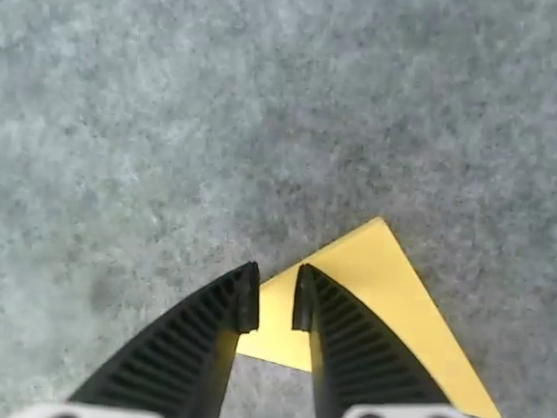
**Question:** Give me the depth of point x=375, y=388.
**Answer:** Approximately 8.3 centimetres.

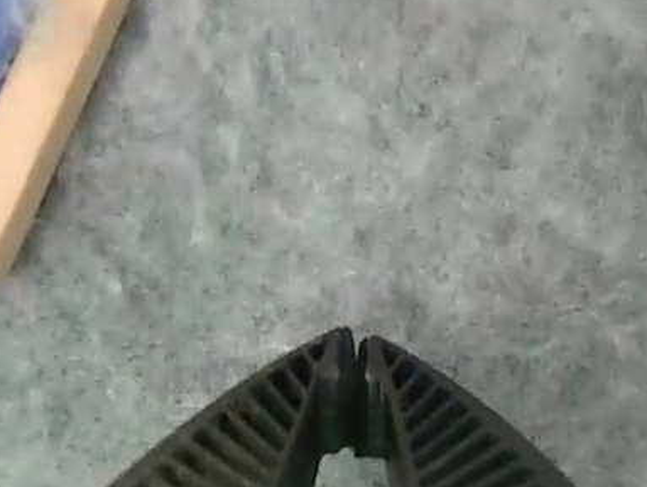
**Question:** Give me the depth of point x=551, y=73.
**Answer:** Approximately 13.7 centimetres.

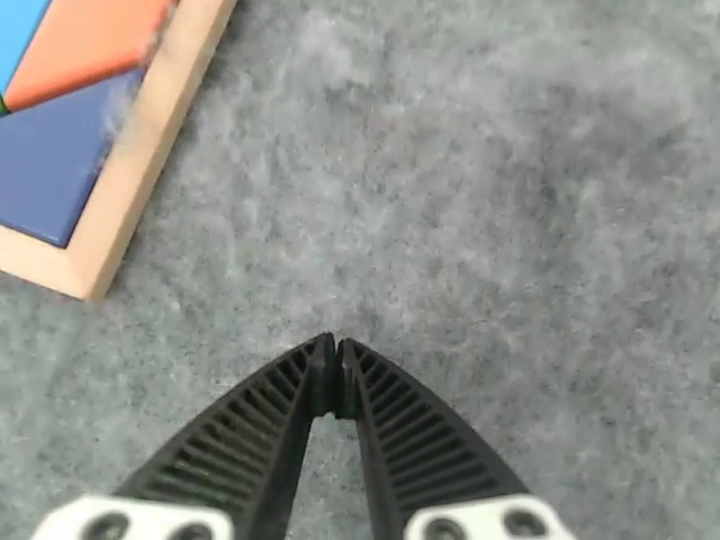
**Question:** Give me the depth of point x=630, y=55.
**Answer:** Approximately 14.6 centimetres.

